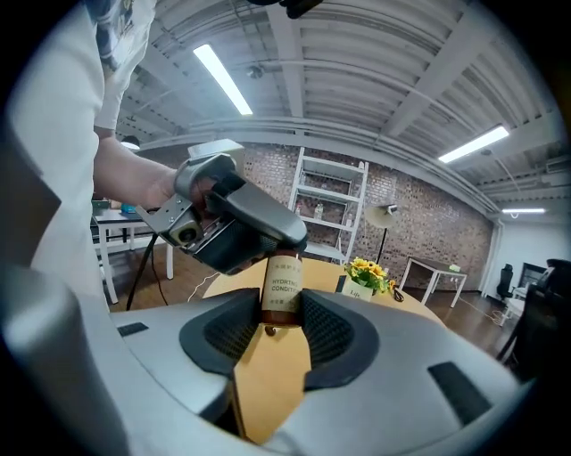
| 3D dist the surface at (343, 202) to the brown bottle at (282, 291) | 252 centimeters |
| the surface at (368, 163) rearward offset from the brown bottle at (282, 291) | 215 centimeters |
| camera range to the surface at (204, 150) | 13 centimeters |
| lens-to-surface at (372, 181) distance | 225 centimeters |
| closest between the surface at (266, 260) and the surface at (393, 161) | the surface at (266, 260) |
